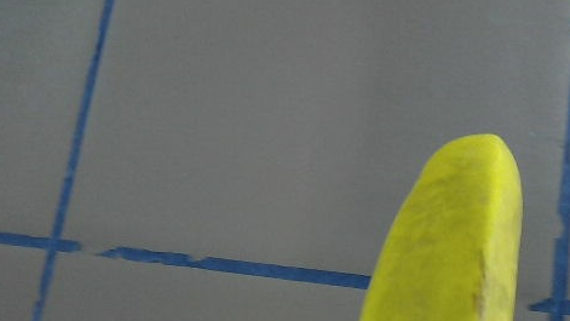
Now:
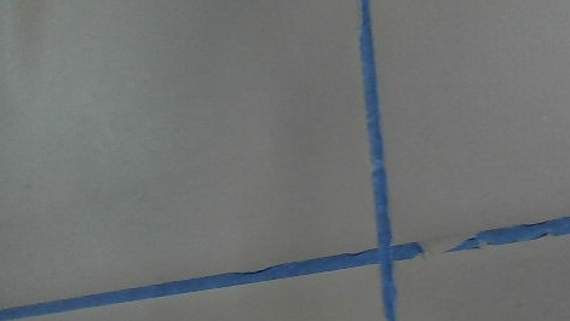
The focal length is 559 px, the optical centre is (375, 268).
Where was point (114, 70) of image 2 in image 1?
out of view
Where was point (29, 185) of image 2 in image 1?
out of view
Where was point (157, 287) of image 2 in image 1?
out of view
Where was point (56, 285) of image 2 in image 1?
out of view
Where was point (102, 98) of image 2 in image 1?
out of view
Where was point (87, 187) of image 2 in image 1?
out of view
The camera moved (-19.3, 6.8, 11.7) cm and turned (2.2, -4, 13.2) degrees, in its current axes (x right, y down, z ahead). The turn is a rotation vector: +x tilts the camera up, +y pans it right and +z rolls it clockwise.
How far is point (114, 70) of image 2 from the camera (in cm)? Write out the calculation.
Same point in image 1: out of view, so can't triangulate
Estimated depth ≈ 46.9 cm
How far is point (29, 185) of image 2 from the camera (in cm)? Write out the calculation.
Same point in image 1: out of view, so can't triangulate
Estimated depth ≈ 48.5 cm
